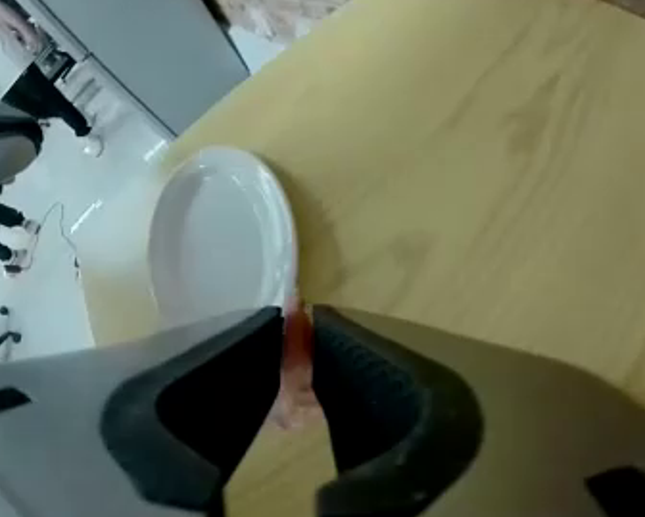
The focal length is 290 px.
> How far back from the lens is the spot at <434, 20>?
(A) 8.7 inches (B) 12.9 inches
(A)
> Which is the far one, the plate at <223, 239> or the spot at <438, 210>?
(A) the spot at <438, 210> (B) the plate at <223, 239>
(B)
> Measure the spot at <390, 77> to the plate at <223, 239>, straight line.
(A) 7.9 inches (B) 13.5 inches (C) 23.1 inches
(A)
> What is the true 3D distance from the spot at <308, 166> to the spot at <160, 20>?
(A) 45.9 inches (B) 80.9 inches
(A)
